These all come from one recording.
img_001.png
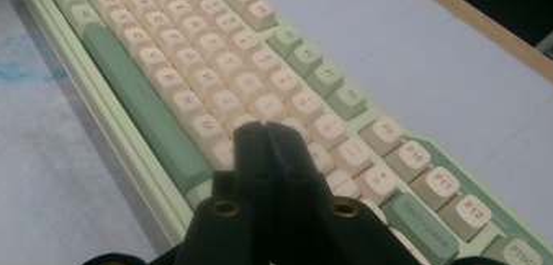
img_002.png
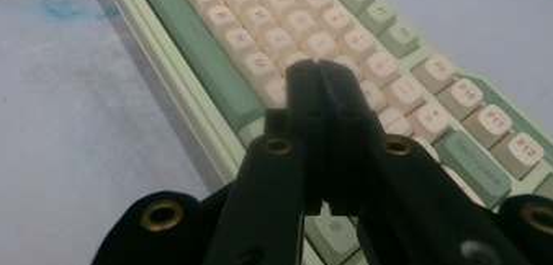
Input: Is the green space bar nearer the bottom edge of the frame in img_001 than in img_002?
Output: Yes
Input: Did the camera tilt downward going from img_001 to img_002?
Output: Yes
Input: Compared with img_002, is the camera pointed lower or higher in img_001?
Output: Higher
